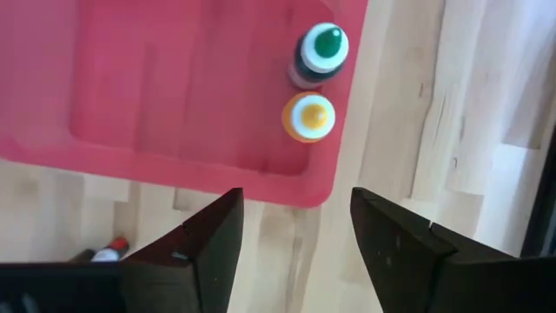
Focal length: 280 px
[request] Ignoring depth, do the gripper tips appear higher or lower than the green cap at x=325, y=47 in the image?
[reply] In the image, the gripper tips appear lower than the green cap at x=325, y=47.
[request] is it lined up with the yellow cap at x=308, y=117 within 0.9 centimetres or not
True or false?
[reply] False.
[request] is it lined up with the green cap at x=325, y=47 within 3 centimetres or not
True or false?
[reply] False.
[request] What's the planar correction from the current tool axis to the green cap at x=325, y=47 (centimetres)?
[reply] Aligning the claw with the green cap at x=325, y=47 in gripper coordinates takes 1.7 centimetres to the right and 5.7 centimetres up.
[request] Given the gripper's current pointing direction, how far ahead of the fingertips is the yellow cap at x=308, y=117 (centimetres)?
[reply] The approach depth from the fingertips to the yellow cap at x=308, y=117 is about 7.1 centimetres.
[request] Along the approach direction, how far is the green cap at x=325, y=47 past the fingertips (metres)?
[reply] The fingertips would draw level with the green cap at x=325, y=47 after a forward move of 0.079 metres.
